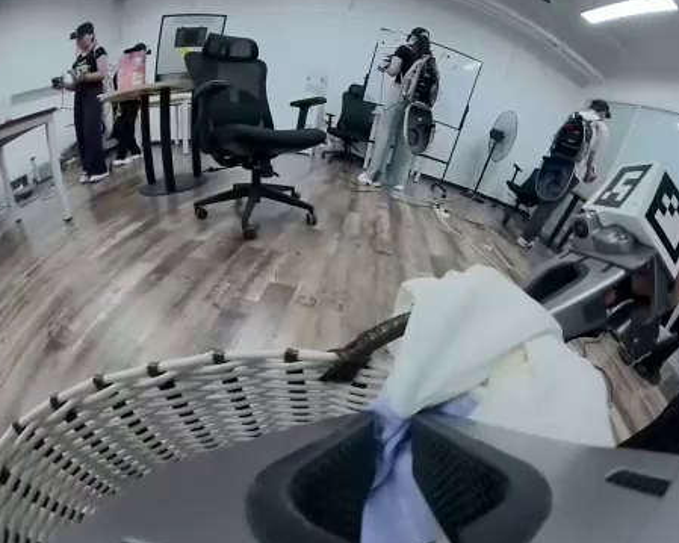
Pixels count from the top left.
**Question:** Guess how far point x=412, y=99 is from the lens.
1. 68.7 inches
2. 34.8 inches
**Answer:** 1.

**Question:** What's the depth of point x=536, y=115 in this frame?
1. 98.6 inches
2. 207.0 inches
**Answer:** 1.

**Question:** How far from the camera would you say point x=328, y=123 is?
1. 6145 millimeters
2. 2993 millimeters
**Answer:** 2.

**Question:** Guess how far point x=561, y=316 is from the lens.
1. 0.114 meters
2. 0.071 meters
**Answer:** 1.

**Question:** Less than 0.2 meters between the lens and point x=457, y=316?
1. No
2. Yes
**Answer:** 2.

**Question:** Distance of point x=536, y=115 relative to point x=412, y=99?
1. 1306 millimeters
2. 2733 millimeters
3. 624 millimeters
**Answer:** 2.

